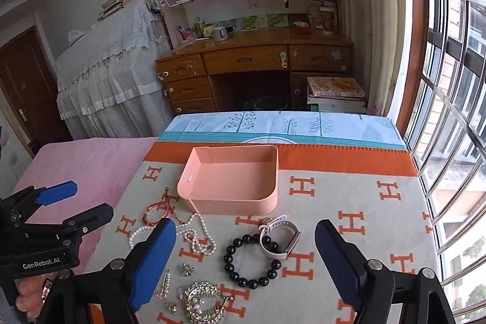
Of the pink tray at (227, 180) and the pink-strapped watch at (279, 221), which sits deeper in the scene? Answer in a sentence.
Of the two, the pink tray at (227, 180) and the pink-strapped watch at (279, 221), the farther is the pink tray.
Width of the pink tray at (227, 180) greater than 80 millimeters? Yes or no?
Yes
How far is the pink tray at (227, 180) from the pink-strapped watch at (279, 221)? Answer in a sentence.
The direct distance between the pink tray at (227, 180) and the pink-strapped watch at (279, 221) works out to 14.9 centimeters.
